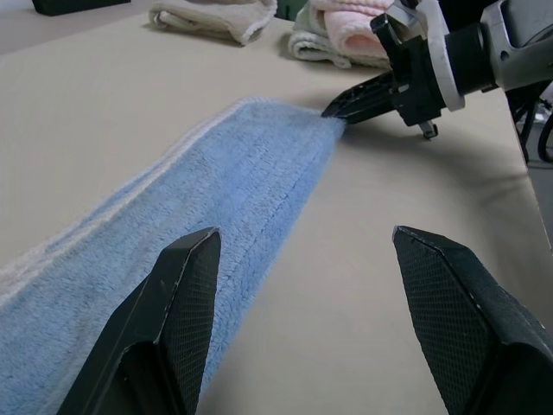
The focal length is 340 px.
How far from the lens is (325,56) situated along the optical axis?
44.2cm

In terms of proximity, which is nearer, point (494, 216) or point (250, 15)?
point (494, 216)

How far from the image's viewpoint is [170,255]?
0.08 m

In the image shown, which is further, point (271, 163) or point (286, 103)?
point (286, 103)

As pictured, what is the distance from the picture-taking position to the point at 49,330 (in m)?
0.14

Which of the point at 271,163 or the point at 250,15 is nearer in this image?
the point at 271,163

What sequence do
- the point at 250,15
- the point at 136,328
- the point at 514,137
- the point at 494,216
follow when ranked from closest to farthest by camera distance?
the point at 136,328 < the point at 494,216 < the point at 514,137 < the point at 250,15

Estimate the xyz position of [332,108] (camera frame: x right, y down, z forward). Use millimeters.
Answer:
(50, -89, 302)

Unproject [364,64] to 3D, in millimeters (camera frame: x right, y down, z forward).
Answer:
(115, -189, 443)

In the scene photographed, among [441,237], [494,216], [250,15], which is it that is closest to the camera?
[441,237]

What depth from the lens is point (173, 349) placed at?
6.3cm

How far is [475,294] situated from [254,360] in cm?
10.5

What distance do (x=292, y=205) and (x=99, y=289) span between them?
119mm

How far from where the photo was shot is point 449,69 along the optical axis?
0.784 feet

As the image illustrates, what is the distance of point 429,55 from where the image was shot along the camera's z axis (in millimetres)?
248

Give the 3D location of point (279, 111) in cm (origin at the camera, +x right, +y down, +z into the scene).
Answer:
(0.3, -8.7, 30.6)

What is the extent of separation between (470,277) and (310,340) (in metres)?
0.10

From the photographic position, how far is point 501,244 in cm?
21.2

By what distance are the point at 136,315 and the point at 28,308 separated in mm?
121

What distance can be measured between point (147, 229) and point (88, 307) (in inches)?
2.08

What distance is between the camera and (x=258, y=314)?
0.16 m

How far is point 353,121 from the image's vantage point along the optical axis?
11.80 inches
